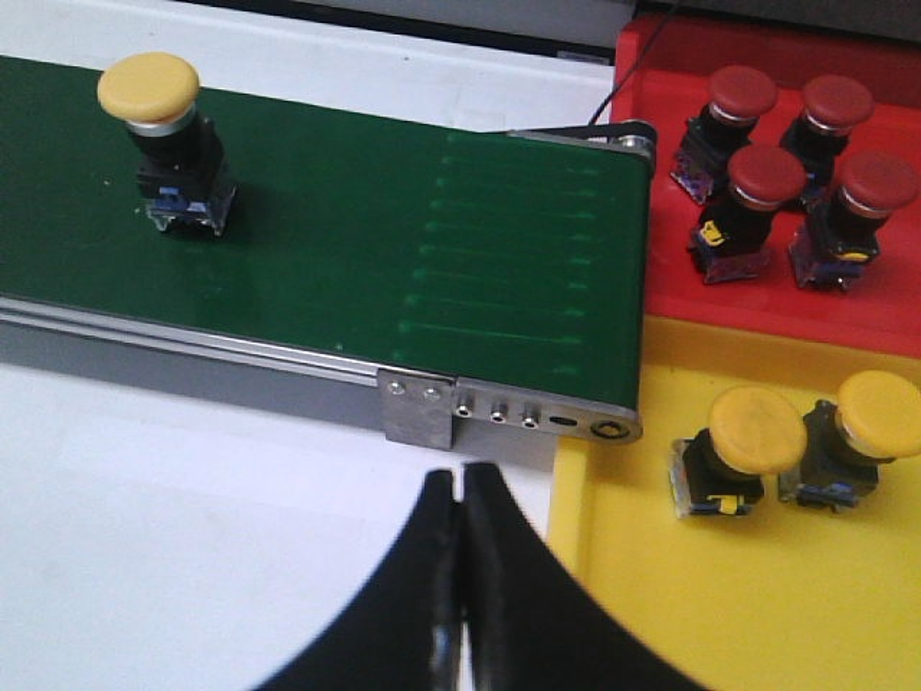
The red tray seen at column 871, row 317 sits 15 in from the gripper's fingertips.
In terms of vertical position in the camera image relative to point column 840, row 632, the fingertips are further up.
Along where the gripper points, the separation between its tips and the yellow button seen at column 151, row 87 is 8 in.
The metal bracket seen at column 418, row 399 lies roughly 8 in from the fingertips.
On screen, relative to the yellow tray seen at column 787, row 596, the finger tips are higher.
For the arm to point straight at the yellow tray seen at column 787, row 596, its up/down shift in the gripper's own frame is 6 in down.
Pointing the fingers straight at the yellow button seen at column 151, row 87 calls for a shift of 5 in left and 2 in up.
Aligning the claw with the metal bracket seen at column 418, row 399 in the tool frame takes 1 in left and 3 in down.
